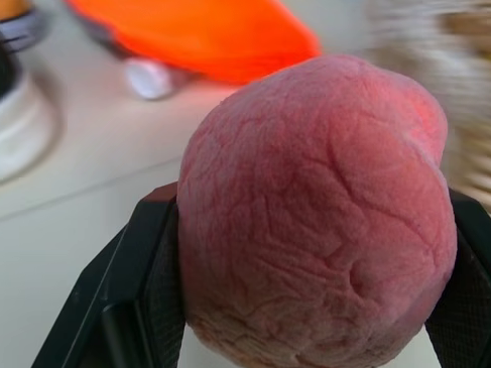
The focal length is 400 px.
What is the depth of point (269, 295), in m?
0.063
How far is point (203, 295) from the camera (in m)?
0.071
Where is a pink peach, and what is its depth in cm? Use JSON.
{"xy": [318, 222], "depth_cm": 6.0}
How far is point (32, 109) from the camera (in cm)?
23.3
